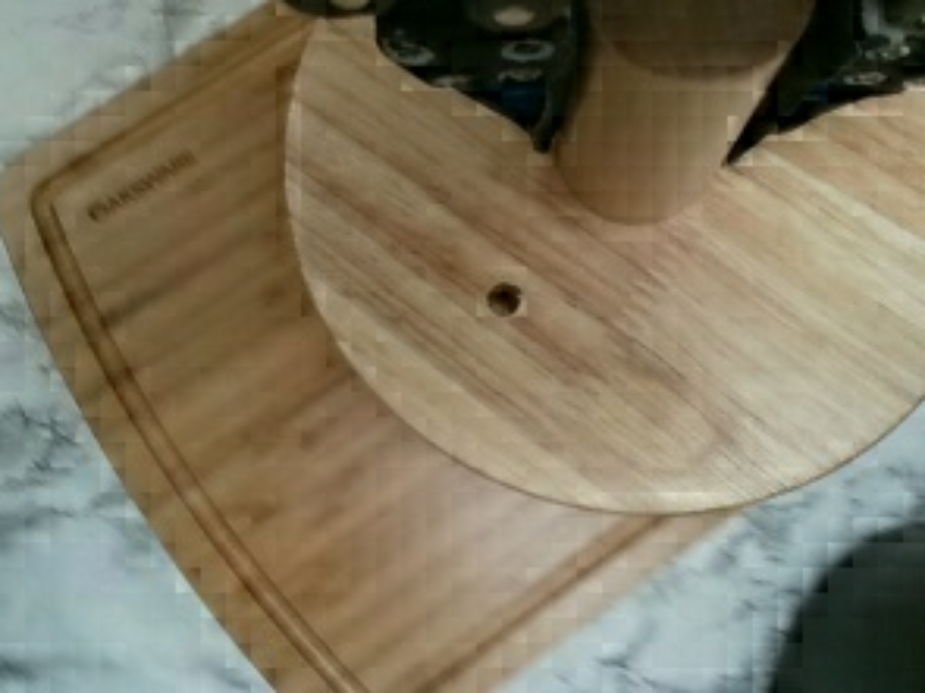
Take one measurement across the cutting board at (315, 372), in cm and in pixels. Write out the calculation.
Actual size: about 29.1 cm
Endpoints: (101, 110), (542, 649)
Size in pixels = sqrt((542 - 101)^2 + (649 - 110)^2) = 696 px
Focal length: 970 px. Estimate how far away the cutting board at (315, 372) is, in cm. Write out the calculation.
Depth = focal length * actual size / size in pixels = 970 * 29.1 / 696 = 40.6 cm
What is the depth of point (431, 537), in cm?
39.2
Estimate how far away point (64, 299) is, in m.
0.401
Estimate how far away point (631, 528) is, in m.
0.397
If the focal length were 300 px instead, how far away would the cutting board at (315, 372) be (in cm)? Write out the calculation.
Depth = focal length * actual size / size in pixels = 300 * 29.1 / 696 = 12.5 cm
